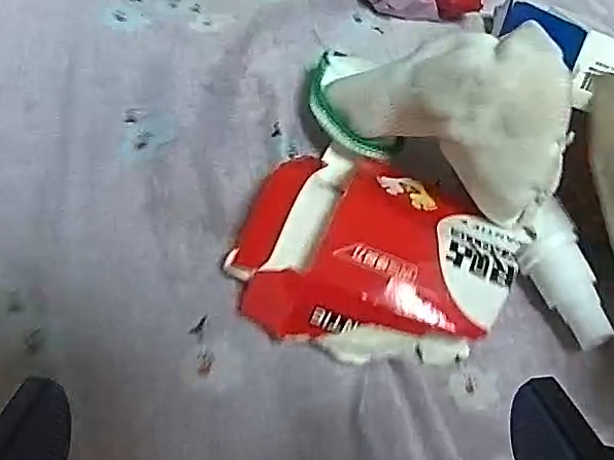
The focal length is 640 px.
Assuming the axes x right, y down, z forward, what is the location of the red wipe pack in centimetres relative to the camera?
[2.7, 1.8, 19.3]
